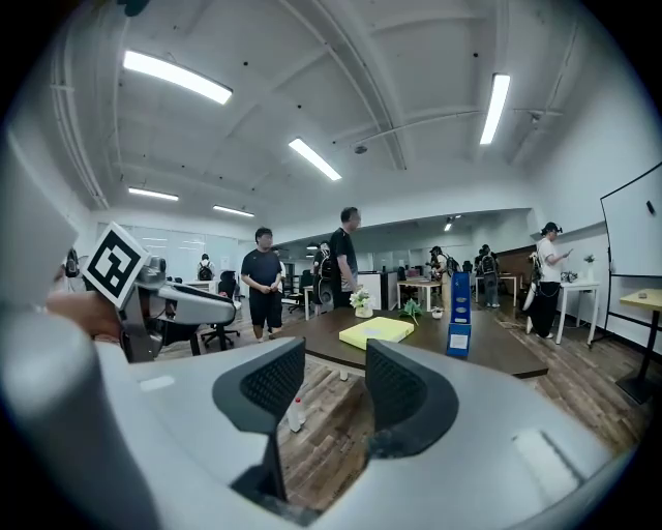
From the camera, how far is pixel 272,270? Report lengths in m.
Answer: 1.9 m
Measure the straight-line distance from pixel 266,300 to the folder at 377,331. Report lengths in m.
Answer: 1.6 m
How far away does the folder at 377,331 sit from the point where this was shot? Report lengths in m.
Answer: 0.7 m
Which sits in front relative to the camera, pixel 343,133 or pixel 372,151?
Answer: pixel 343,133
What distance is pixel 232,225 from the camera at? Report lengths in m.
Answer: 4.9 m
Which of the two, pixel 200,221 or pixel 446,176, is further from the camera?
Answer: pixel 200,221
What is the true 3D distance from pixel 272,270 to pixel 446,176? Report lengths in m.
Answer: 3.8 m
How far apart, point to point, are pixel 200,221 and pixel 343,133? Report lengths in m.
Answer: 4.8 m
